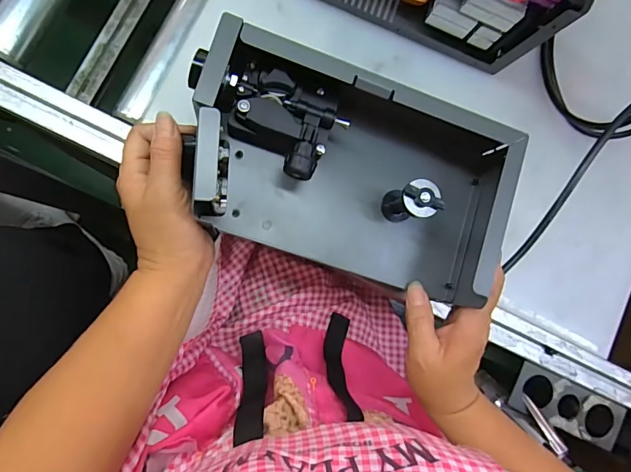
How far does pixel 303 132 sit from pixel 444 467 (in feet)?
0.792

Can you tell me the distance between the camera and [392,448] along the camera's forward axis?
10.59 inches

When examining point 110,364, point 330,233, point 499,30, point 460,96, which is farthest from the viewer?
point 460,96

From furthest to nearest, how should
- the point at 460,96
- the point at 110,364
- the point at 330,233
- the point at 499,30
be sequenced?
the point at 460,96 > the point at 499,30 > the point at 330,233 > the point at 110,364

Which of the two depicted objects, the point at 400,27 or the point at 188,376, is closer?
the point at 188,376

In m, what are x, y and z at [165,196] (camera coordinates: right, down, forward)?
(-0.109, -0.029, 0.312)

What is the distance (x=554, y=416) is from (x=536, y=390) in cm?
3.8

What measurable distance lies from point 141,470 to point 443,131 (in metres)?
0.388

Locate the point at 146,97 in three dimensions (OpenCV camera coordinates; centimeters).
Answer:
(-18.1, -14.9, 45.8)

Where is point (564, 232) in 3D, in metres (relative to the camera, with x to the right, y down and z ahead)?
(0.299, -0.004, 0.519)

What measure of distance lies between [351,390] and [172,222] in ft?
0.866

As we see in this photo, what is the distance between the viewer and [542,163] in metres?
0.511

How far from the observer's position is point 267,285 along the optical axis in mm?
522

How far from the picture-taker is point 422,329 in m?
0.363

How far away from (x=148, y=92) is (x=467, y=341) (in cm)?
40.1

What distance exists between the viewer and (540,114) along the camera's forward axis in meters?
0.505

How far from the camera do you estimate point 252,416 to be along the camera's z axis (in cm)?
36.2

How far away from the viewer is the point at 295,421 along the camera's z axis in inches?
14.10

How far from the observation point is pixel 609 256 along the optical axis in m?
0.521

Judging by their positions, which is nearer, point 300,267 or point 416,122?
point 416,122

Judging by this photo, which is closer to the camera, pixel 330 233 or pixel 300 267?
pixel 330 233

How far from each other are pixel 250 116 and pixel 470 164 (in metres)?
0.208

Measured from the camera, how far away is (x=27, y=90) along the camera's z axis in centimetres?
42.1
